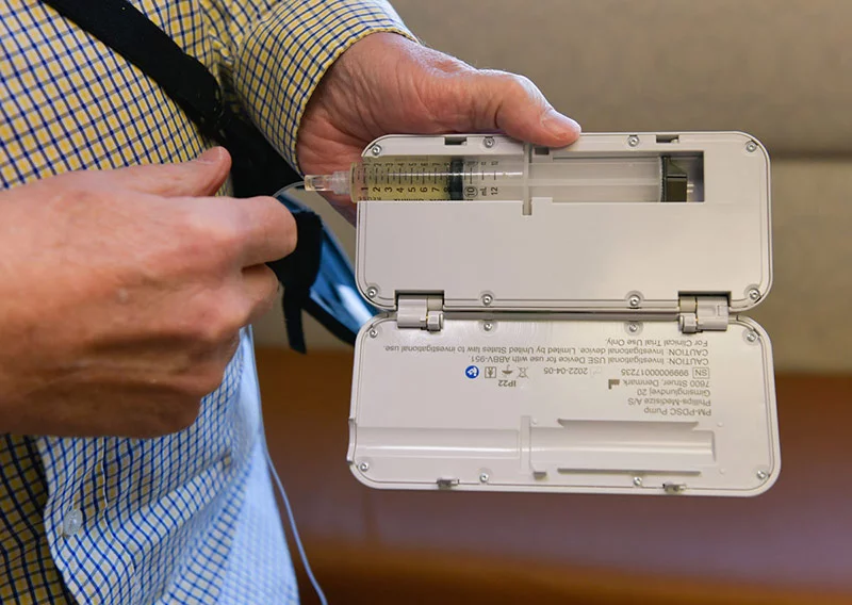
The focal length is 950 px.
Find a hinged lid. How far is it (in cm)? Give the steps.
Pixel: (576, 225)
Opposite edges: (359, 231), (768, 218)
Apparent span = sqrt((768 - 359)^2 + (231 - 218)^2) = 409 px
Actual span: about 17.3 cm
Distance from the camera = focal length * actual span / apparent span = 950 * 17.3 / 409 = 40.2 cm
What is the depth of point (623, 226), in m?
0.399
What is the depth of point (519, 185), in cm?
41.4
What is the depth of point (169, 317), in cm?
34.1
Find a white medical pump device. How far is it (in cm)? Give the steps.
Pixel: (564, 314)
Opposite edges: (363, 295), (766, 333)
Apparent span = sqrt((766 - 363)^2 + (333 - 295)^2) = 405 px
Actual span: about 17.1 cm
Distance from the camera = focal length * actual span / apparent span = 950 * 17.1 / 405 = 40.1 cm
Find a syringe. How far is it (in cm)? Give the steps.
Pixel: (515, 180)
Opposite edges: (305, 180), (698, 177)
Apparent span = sqrt((698 - 305)^2 + (180 - 177)^2) = 393 px
Actual span: about 17.1 cm
Distance from the camera = focal length * actual span / apparent span = 950 * 17.1 / 393 = 41.3 cm
